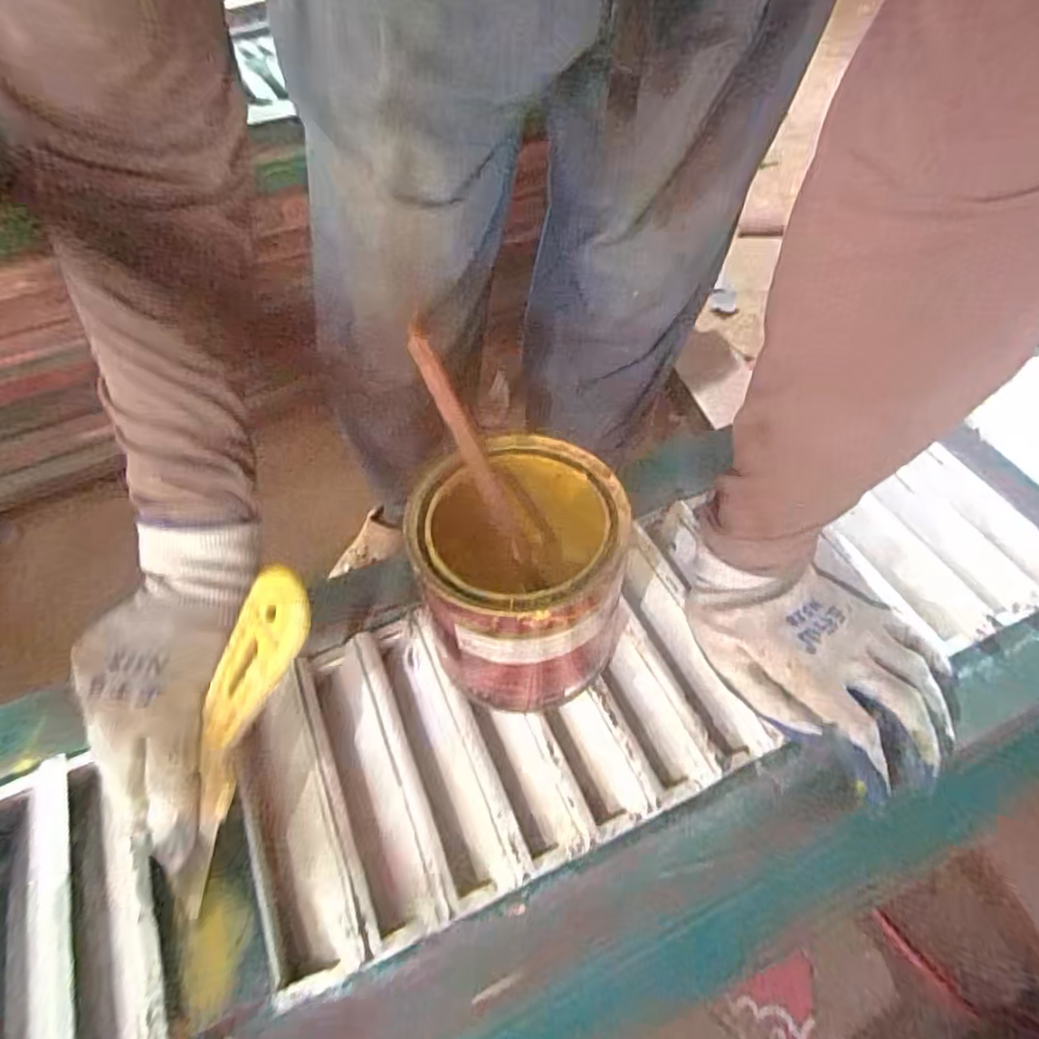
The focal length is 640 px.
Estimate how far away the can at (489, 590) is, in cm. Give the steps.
Endpoints: (516, 432), (516, 713)
Real span: about 15.9 cm
Span in pixels = 713 - 432 = 281 px
Distance = focal length * real span / span in pixels = 640 * 15.9 / 281 = 36.2 cm
